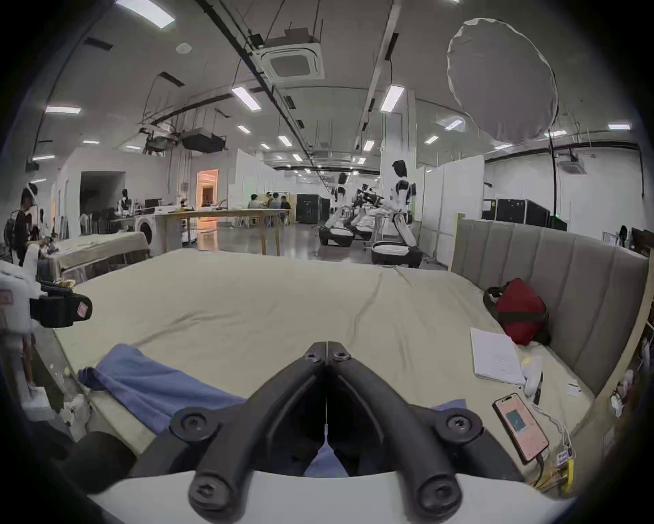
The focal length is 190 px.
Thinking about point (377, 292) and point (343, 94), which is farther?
point (343, 94)

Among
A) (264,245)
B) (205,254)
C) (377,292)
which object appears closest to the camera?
(377,292)

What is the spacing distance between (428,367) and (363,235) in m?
4.707

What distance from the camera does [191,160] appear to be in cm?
597.3

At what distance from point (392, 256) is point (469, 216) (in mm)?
1310

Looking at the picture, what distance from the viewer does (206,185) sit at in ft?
21.237

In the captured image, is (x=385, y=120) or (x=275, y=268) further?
(x=385, y=120)

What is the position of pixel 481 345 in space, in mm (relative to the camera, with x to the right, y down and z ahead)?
(424, 226, 386)

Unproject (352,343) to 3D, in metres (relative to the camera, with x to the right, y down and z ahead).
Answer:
(0.061, 0.193, 0.434)

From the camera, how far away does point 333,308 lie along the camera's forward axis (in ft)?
1.964

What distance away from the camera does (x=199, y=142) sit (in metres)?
5.012

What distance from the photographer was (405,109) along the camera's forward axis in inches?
183.00

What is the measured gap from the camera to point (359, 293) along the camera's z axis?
727mm

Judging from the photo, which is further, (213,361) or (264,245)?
(264,245)

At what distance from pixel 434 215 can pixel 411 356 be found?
11.556ft

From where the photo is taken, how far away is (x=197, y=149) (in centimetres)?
539.9

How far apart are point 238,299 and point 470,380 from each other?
27.37 inches

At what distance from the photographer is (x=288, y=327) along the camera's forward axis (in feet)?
1.574

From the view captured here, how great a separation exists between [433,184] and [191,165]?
855.0 cm

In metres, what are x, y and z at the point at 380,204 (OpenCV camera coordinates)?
(0.698, -0.743, 2.369)

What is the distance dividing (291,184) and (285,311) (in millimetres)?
8288

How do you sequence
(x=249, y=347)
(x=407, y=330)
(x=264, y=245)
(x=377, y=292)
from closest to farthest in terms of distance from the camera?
(x=249, y=347) → (x=407, y=330) → (x=377, y=292) → (x=264, y=245)

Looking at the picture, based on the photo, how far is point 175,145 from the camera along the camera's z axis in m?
5.154
